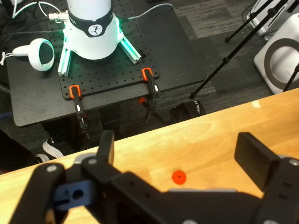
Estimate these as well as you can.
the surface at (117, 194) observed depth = 0.088 m
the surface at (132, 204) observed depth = 0.081 m
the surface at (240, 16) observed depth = 1.908 m
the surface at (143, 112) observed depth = 1.440 m
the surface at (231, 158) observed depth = 0.664 m
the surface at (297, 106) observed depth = 0.754 m
